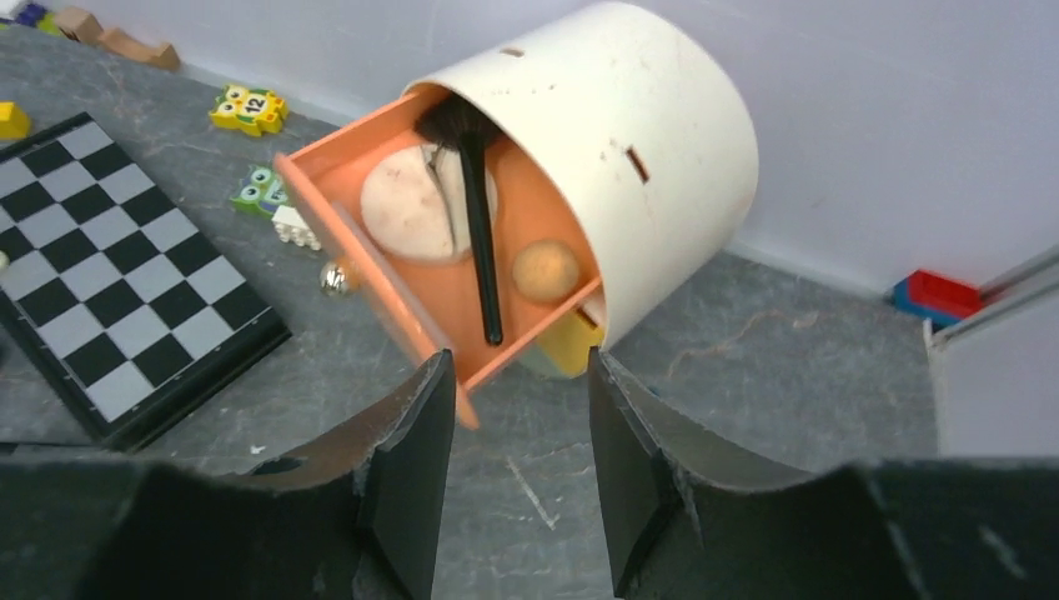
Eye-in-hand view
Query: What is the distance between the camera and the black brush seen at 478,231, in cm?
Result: about 32.7cm
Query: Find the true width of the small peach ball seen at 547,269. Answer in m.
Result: about 0.040m
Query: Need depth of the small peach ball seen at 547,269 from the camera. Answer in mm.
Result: about 310mm
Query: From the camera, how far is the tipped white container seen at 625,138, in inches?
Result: about 12.5in
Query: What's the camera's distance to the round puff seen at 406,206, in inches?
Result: about 13.6in
